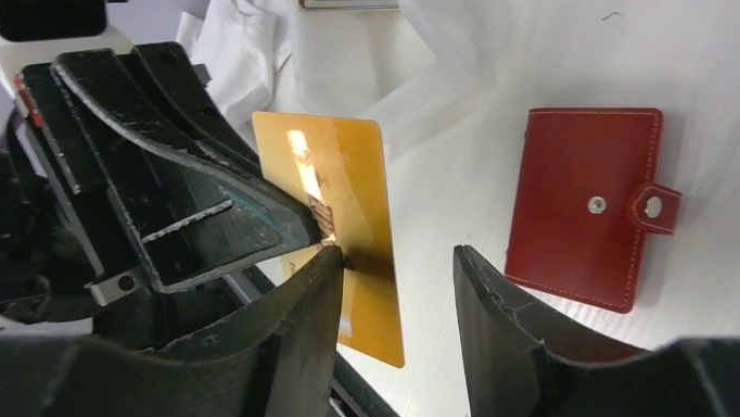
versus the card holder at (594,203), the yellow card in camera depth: closer
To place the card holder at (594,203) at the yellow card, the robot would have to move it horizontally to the left in the image.
